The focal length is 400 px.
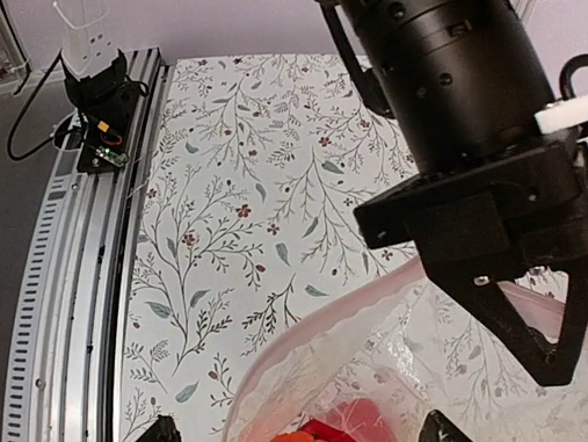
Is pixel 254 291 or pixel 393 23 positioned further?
pixel 254 291

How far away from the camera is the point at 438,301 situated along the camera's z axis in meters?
0.43

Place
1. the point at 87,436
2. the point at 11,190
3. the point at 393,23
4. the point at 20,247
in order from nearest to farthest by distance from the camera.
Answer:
1. the point at 393,23
2. the point at 87,436
3. the point at 20,247
4. the point at 11,190

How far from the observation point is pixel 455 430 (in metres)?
0.08

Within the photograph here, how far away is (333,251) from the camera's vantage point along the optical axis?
1.526 feet

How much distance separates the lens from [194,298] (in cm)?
42.6

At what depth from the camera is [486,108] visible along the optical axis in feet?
0.33

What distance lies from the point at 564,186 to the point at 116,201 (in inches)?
20.29

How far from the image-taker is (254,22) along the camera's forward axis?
0.68 metres

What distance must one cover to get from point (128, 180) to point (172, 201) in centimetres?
8.1

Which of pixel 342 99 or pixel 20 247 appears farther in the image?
pixel 342 99

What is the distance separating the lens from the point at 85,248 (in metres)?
0.45

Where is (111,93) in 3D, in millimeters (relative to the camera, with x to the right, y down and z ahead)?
(-256, -181, 499)

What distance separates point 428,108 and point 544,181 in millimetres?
44

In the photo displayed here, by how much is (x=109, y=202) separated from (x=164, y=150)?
0.364 feet

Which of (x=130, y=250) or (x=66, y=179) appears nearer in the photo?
(x=130, y=250)

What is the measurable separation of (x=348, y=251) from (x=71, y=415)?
0.37m

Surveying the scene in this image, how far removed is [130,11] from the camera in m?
0.62

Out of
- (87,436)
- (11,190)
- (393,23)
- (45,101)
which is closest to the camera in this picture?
(393,23)

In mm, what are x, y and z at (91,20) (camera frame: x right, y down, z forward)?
(-218, -218, 351)

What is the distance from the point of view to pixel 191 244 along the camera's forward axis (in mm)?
464

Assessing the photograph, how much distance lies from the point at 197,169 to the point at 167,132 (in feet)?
0.31

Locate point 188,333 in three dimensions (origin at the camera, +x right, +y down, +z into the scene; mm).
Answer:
(-114, 121, 404)
